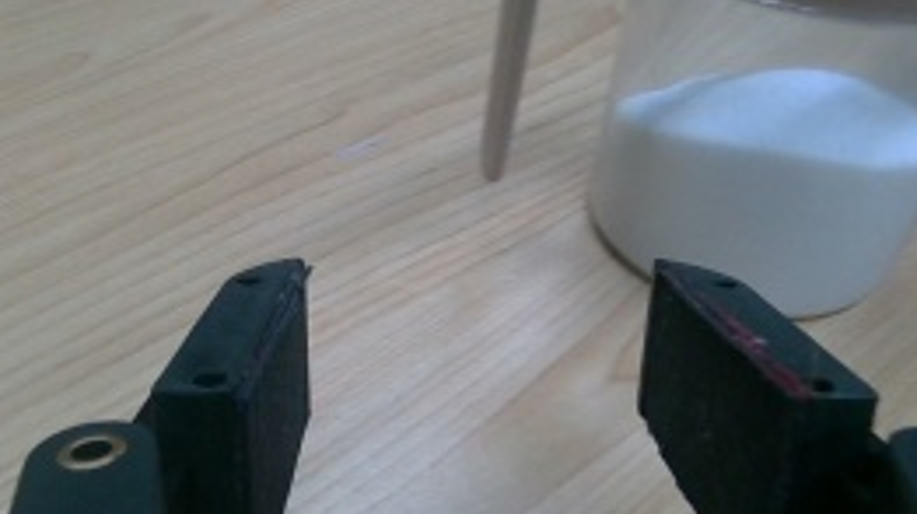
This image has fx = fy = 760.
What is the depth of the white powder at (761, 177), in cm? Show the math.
Real size ~ 6.9 cm
Opposite edges: (607, 127), (910, 225)
Apparent size = sqrt((910 - 607)**2 + (225 - 127)**2) = 318 px
Distance = focal length * real size / apparent size = 760 * 6.9 / 318 = 16.5 cm
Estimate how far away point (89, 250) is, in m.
0.198
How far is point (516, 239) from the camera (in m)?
0.202
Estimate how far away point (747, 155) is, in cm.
15.7
